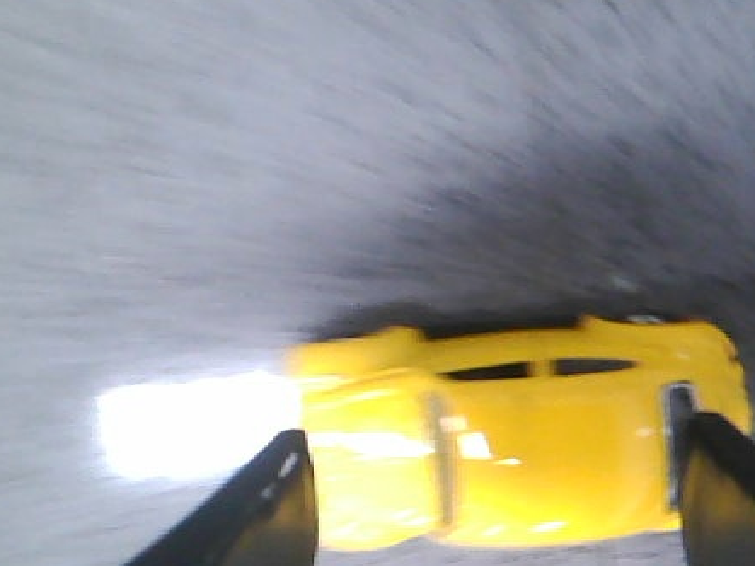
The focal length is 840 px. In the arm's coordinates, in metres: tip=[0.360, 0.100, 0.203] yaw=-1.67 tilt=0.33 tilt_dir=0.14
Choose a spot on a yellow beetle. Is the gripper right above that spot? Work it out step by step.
Yellow beetle: at (524, 437)
Going straight down, the gripper lands at: (534, 406)
Offset right in the picture ~ -0.002 m
Offset up in the picture ~ -0.006 m
Picture right, in the arm's axes = (cos(yaw), sin(yaw)) = (cos(-1.67), sin(-1.67)) = (-0.099, -0.995)
Picture up, in the arm's axes = (-sin(yaw), cos(yaw)) = (0.995, -0.099)
Move = offset right * picture right + offset up * picture up = -0.002 * (-0.099, -0.995) + (-0.006) * (0.995, -0.099) = (-0.006, 0.003) m
New position = tip + move = (0.360, 0.100) + (-0.006, 0.003) = (0.354, 0.103) m
Length of the move = sqrt((-0.006)**2 + 0.003**2) = 0.007 m
Lined up (within 0.02 m)? 0.007 < 0.02, so yes
